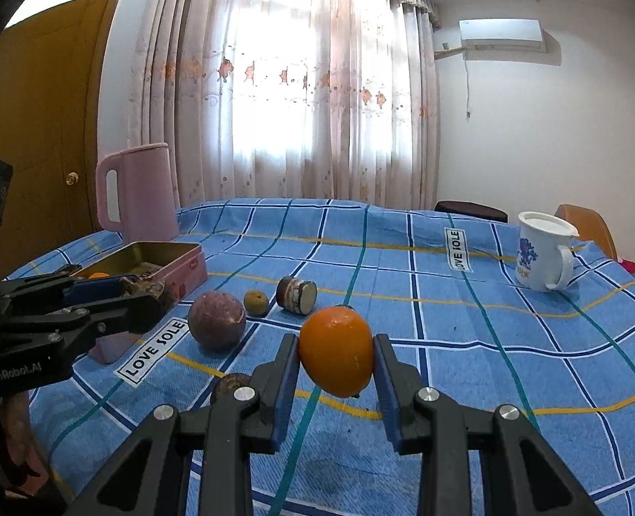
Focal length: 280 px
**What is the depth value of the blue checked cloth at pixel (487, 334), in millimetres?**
About 215 millimetres.

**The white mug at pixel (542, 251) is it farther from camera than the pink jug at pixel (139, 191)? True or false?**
False.

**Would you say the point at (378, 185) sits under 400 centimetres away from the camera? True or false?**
True.

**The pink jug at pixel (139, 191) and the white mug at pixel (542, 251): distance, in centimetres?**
About 70.5 centimetres.

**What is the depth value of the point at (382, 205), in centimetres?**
About 198.8 centimetres.

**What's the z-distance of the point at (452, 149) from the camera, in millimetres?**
About 2199 millimetres.

